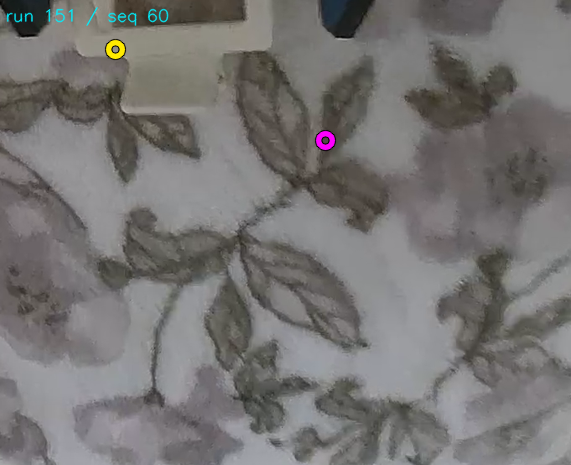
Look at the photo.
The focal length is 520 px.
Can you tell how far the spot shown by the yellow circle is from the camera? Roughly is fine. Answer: Approx. 117 millimeters
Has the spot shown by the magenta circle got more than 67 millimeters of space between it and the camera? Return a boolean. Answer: True
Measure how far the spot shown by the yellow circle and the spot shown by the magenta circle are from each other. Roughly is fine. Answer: Approx. 65 millimeters
